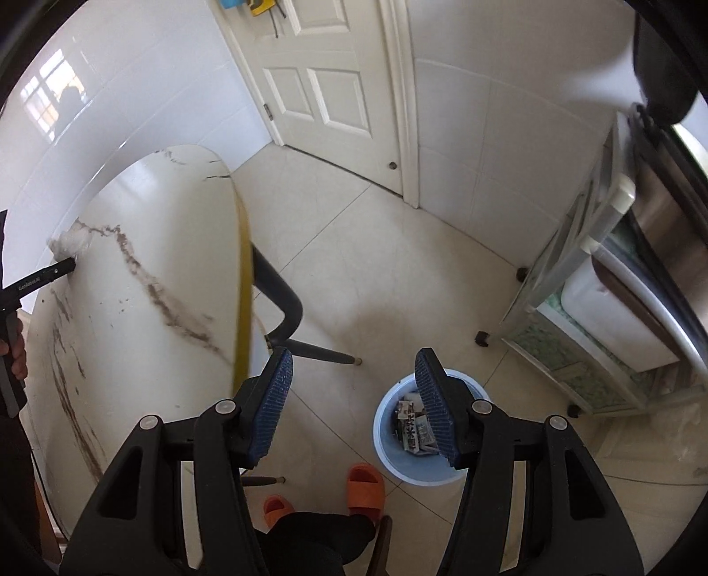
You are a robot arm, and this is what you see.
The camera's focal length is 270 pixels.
**Question:** depth of pixel column 348, row 86
**Answer:** 671 mm.

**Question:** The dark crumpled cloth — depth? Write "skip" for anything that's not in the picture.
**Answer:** skip

**Question:** Locate the blue bin and estimate the distance from the camera (mm). Write "skip" for anything that's not in the picture.
**Answer:** column 390, row 461, 438 mm

**Question:** pixel column 141, row 185 vs pixel column 529, row 440, which is further away
**Answer:** Pixel column 141, row 185.

